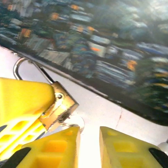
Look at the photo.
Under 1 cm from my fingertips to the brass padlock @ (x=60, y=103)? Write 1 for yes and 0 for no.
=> 0
